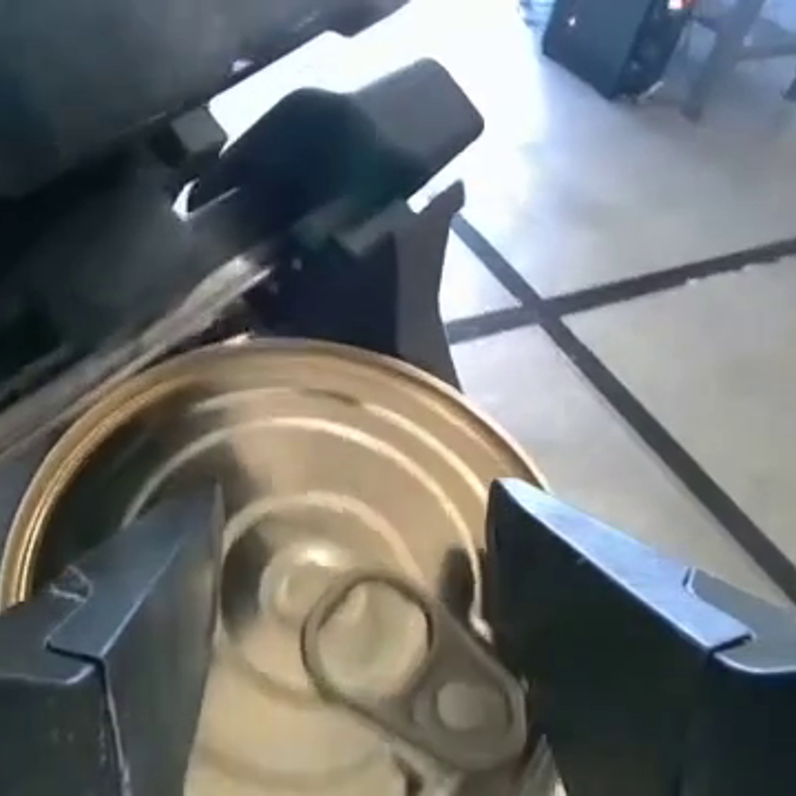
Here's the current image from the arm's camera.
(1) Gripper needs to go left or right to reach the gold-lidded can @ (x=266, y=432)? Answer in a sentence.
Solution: With the gripper as reference, the gold-lidded can @ (x=266, y=432) sits to the left.
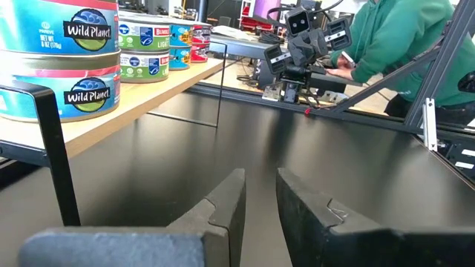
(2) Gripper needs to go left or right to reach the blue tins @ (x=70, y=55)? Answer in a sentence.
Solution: With the gripper as reference, the blue tins @ (x=70, y=55) sits to the left.
